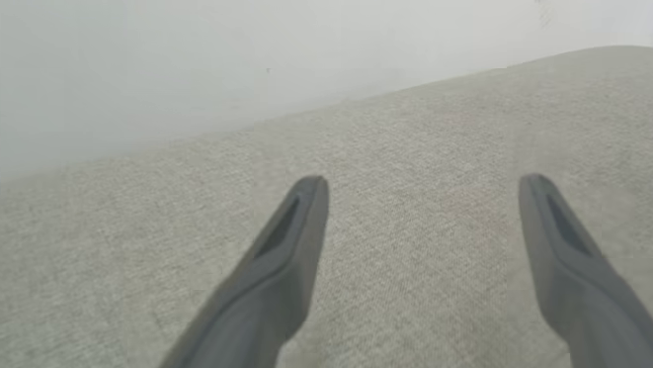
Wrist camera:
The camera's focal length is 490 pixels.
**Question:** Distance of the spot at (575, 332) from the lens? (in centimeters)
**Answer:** About 7.2 cm

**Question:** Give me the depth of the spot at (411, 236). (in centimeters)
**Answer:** About 19.4 cm

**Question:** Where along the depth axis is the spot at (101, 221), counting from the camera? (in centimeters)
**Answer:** About 22.5 cm

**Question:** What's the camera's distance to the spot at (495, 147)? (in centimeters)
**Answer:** About 25.8 cm

